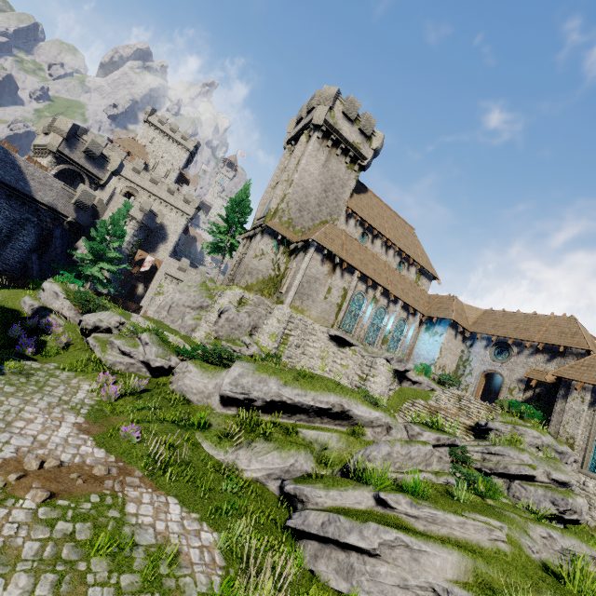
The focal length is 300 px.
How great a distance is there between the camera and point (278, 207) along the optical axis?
25.9 metres

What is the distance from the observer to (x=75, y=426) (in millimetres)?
8547

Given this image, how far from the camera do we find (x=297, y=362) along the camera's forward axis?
22703 mm

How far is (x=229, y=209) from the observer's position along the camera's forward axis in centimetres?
3634

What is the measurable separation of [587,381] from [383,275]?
15679 millimetres

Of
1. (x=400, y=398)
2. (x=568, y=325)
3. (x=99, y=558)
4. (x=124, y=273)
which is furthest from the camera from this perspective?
(x=124, y=273)

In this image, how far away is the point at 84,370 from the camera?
12391 mm

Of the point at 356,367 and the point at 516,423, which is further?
the point at 356,367

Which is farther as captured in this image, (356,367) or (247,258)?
(247,258)

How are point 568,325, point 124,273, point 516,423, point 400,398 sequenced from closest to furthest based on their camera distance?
1. point 516,423
2. point 400,398
3. point 568,325
4. point 124,273

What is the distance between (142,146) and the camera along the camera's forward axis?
61.6m

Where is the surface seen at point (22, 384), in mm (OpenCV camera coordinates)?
(-8910, 2789, 9648)

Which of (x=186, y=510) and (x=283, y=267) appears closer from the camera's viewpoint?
(x=186, y=510)

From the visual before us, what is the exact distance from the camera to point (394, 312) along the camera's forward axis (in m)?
28.5

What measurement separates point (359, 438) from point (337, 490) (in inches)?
150

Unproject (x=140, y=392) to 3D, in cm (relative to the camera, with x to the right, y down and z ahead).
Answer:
(-638, 382, 1204)

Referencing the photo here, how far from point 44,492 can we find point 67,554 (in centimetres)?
145

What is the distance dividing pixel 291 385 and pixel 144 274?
4869cm

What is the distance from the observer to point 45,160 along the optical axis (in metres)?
30.6

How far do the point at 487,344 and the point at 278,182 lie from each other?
2406cm

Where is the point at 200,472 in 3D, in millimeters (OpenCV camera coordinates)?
(-2908, 5219, 8906)

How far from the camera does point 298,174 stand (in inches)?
1038

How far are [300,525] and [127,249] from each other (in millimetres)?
51352
